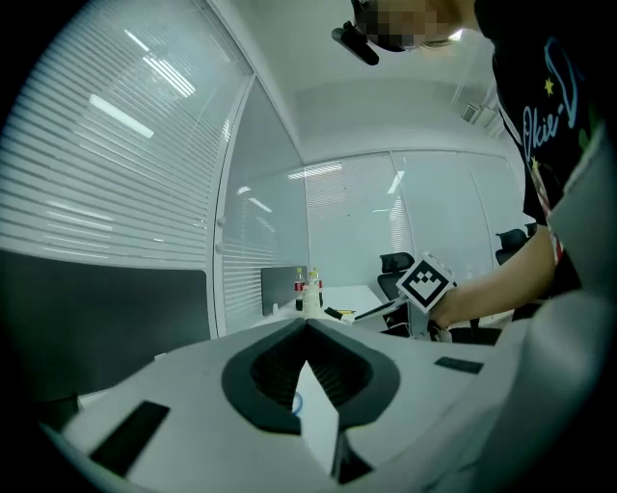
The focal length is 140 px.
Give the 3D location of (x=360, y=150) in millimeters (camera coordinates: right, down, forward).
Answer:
(680, -1185, 1599)

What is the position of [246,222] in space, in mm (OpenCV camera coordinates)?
(-272, -95, 628)

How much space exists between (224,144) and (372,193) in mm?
1532

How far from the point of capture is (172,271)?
271mm

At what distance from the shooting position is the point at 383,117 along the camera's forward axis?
153.6 cm

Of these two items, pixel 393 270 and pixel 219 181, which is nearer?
pixel 219 181

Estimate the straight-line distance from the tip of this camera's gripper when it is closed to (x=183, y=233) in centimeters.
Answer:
44.1

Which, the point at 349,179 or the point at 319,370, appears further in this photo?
the point at 349,179

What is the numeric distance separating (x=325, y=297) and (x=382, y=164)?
167.4 cm

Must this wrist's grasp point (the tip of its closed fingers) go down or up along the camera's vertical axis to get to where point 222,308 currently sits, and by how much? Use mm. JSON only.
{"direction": "down", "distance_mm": 168}

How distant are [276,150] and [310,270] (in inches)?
48.18

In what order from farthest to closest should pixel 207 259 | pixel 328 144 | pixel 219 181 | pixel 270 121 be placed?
pixel 328 144 > pixel 270 121 > pixel 219 181 > pixel 207 259

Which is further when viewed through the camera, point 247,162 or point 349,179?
point 349,179

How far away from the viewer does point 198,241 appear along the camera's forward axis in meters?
0.394

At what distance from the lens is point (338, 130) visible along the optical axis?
1677 millimetres

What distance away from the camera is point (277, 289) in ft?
2.541

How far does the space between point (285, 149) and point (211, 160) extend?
0.958 meters

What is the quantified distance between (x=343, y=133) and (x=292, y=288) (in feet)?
6.646

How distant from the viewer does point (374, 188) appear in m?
1.541

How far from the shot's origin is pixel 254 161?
712mm

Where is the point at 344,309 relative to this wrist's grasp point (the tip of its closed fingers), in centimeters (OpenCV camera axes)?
(19.9, 30.4, 62.5)

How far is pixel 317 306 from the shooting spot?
597 millimetres

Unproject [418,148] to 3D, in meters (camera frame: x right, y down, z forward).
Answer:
(1.469, -1.247, 1.416)

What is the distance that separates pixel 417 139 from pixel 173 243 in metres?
2.590

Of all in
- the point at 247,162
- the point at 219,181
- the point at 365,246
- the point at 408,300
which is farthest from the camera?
the point at 365,246

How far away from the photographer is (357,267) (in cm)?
149.3

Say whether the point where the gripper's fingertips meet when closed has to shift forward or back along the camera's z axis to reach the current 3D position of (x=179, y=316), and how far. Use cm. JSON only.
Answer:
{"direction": "forward", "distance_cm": 15.8}
